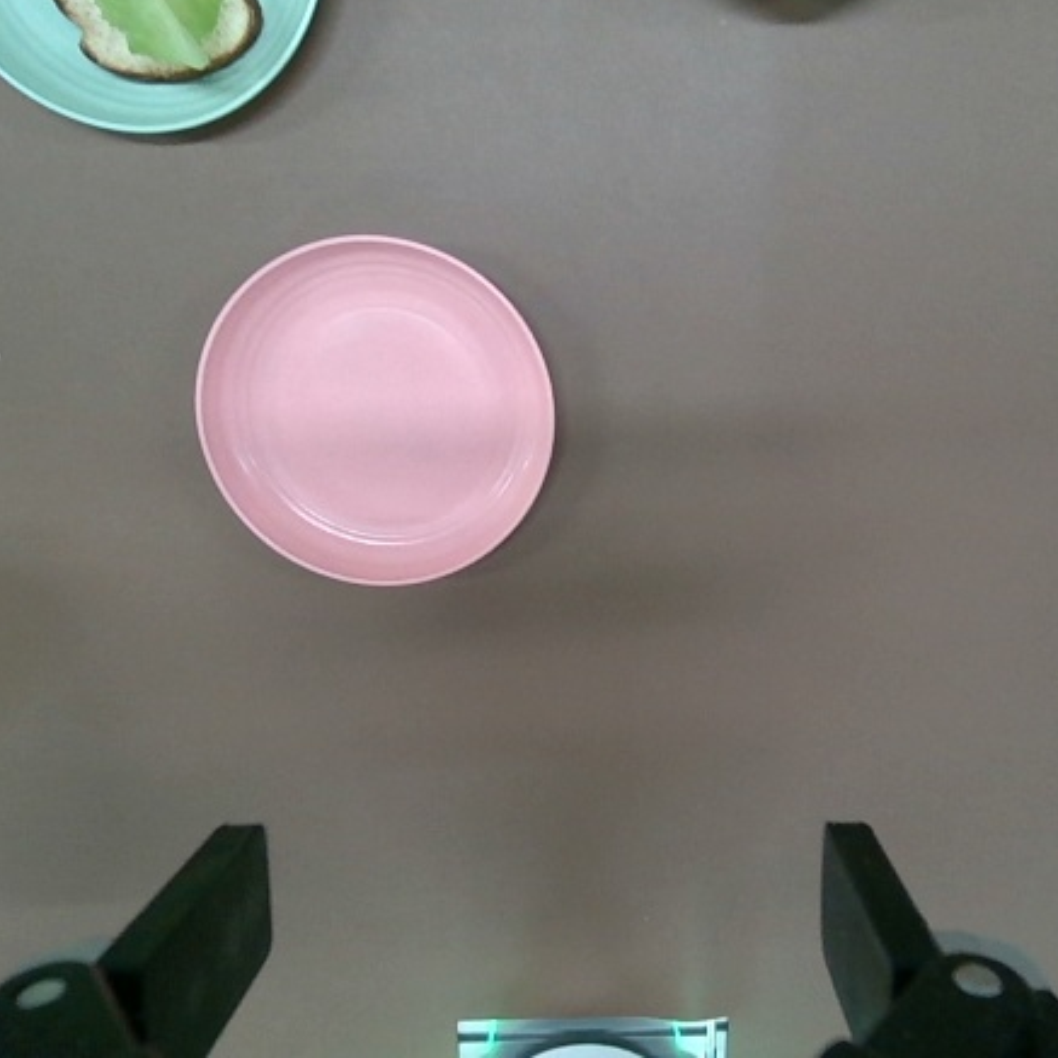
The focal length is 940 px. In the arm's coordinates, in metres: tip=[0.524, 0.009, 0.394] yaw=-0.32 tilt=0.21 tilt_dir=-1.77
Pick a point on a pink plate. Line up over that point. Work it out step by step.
Pink plate: at (376, 417)
Where the gripper would land: (571, 392)
Gap right in the image: about -0.113 m
Gap up in the image: about -0.011 m
Image right, in the arm's axes = (cos(yaw), sin(yaw)) = (cos(-0.32), sin(-0.32)) = (0.949, -0.315)
Image up, in the arm's axes = (-sin(yaw), cos(yaw)) = (0.315, 0.949)
Move = gap right * image right + gap up * image up = -0.113 * (0.949, -0.315) + (-0.011) * (0.315, 0.949) = (-0.111, 0.025) m
Target = tip + move = (0.524, 0.009) + (-0.111, 0.025) = (0.413, 0.034) m
Length of the move = sqrt((-0.111)^2 + 0.025^2) = 0.114 m
Lined up before the move (within 0.02 m)? 0.114 >= 0.02, so no
